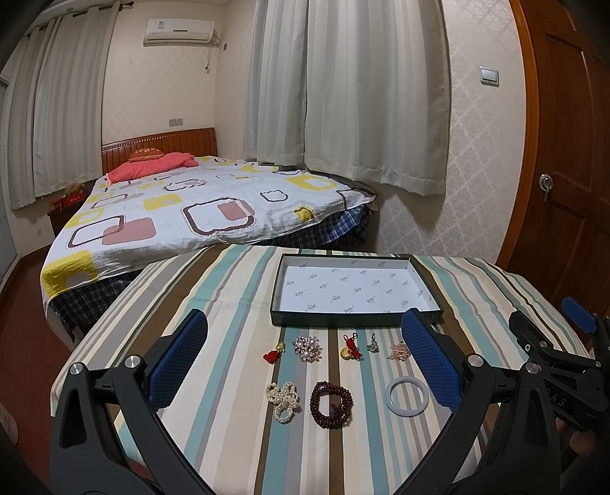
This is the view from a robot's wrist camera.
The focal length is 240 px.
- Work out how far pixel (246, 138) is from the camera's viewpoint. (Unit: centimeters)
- The depth of pixel (246, 138) is 178.6 centimeters.
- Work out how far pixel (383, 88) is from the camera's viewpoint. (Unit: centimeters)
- The depth of pixel (383, 88) is 91.7 centimeters.
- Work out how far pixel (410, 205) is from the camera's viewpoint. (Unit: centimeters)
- The depth of pixel (410, 205) is 108.8 centimeters.
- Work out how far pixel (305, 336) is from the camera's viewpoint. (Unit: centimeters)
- The depth of pixel (305, 336) is 38.7 centimeters.
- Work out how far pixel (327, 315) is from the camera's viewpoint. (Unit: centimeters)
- The depth of pixel (327, 315) is 38.8 centimeters.
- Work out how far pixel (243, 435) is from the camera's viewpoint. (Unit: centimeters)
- The depth of pixel (243, 435) is 21.6 centimeters.
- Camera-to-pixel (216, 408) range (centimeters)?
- The camera's distance to pixel (216, 408) comes out to 24.6 centimeters.
